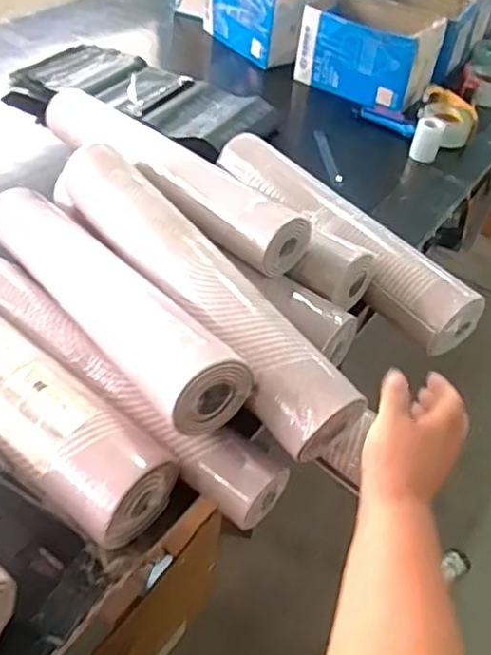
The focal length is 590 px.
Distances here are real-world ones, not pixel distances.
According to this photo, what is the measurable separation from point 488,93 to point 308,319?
1018 millimetres

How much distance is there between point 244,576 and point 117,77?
3.784 feet

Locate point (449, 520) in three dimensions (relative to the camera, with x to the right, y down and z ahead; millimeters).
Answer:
(686, 649, 1961)

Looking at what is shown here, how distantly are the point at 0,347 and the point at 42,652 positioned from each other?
1.024ft

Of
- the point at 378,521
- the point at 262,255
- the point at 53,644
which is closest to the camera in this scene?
the point at 378,521

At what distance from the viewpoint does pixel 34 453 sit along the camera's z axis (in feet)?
1.881

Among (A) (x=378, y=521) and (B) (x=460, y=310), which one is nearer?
(A) (x=378, y=521)

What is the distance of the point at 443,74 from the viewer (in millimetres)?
1428

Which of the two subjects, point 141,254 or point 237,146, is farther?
point 237,146

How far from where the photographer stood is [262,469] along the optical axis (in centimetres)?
58.2

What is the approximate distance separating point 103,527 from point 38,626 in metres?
0.108

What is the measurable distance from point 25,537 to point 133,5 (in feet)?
5.546

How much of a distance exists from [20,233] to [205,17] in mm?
1090

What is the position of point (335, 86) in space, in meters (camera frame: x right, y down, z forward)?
(0.210, -0.560, 1.399)

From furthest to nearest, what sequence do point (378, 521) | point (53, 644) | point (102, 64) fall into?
point (102, 64)
point (53, 644)
point (378, 521)

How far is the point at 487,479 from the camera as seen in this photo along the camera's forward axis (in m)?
1.978

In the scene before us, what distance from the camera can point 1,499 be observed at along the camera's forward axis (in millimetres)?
614

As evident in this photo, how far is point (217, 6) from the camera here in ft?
5.073

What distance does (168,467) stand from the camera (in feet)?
1.935

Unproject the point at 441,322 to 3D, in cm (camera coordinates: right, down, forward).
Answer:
(25.2, -0.6, 76.4)

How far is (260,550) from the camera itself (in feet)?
4.545

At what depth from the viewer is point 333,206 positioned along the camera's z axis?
0.899 m
